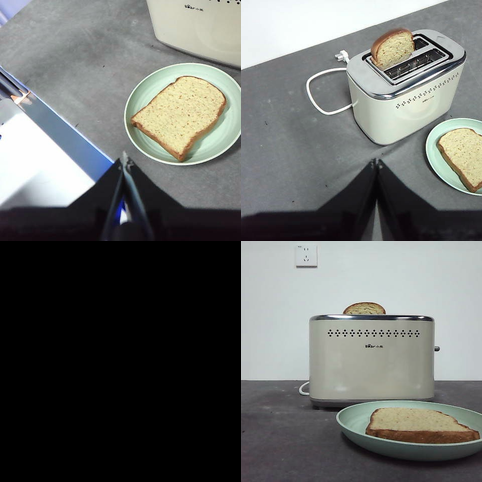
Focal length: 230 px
Depth estimate for the toaster located at (405, 98), please.
[a] 8.1 in [b] 3.9 in [c] 17.0 in [d] 35.8 in
Answer:
c
Depth estimate for the spot at (300, 66), please.
[a] 20.1 in [b] 31.0 in
Answer:
b
Depth estimate for the plate located at (435, 150), please.
[a] 10.6 in [b] 20.6 in [c] 40.1 in [d] 78.0 in
Answer:
b
Depth estimate for the bread located at (474, 157), please.
[a] 19.2 in [b] 8.7 in [c] 12.9 in
Answer:
a
Depth estimate for the spot at (372, 194), please.
[a] 6.6 in [b] 4.3 in
Answer:
b
Depth estimate for the spot at (464, 22), please.
[a] 18.6 in [b] 35.0 in
Answer:
b
i need the depth for the spot at (308, 93)
[a] 56.9 in [b] 12.3 in [c] 26.4 in [d] 5.7 in
Answer:
c
What's the distance to the spot at (313, 26) from the camera position?
[a] 32.3 in [b] 20.3 in [c] 51.4 in [d] 81.7 in
Answer:
a
